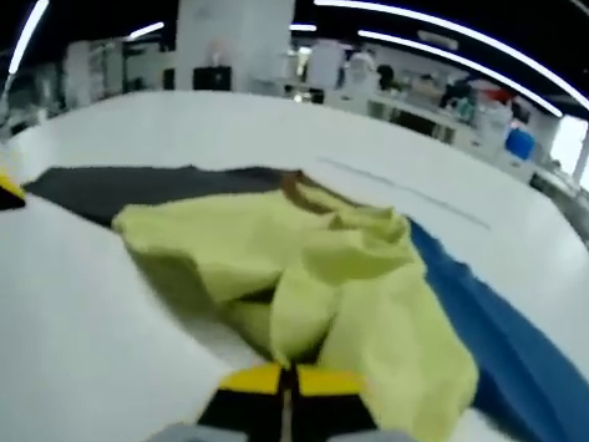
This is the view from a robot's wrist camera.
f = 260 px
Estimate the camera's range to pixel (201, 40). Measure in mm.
It's roughly 2196 mm from the lens.

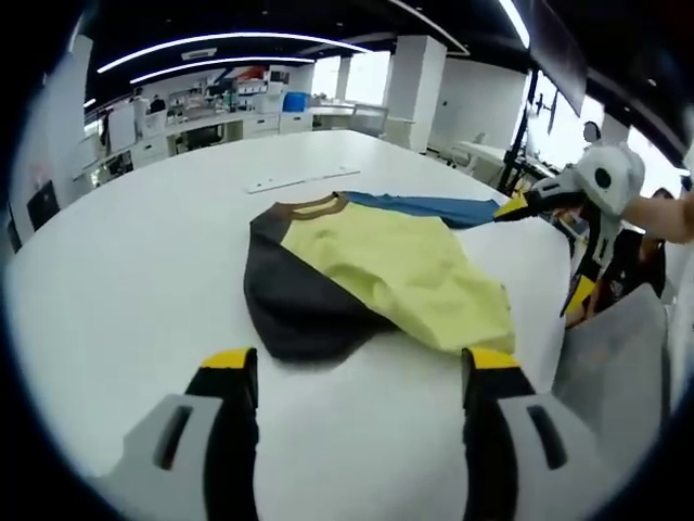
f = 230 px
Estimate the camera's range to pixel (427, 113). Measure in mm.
It's roughly 3829 mm from the lens.

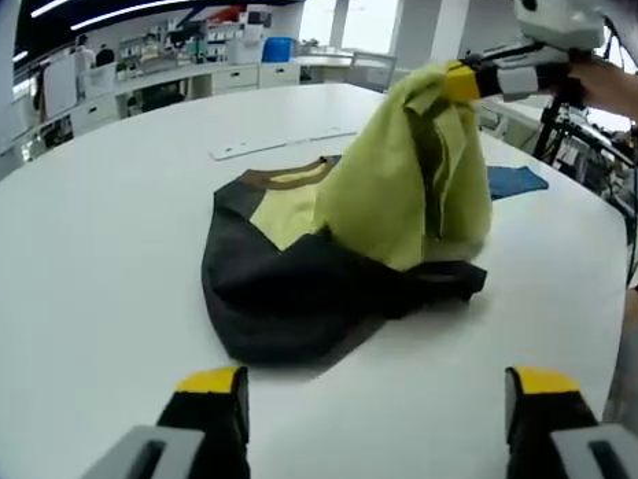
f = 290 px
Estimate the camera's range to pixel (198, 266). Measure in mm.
It's roughly 257 mm from the lens.

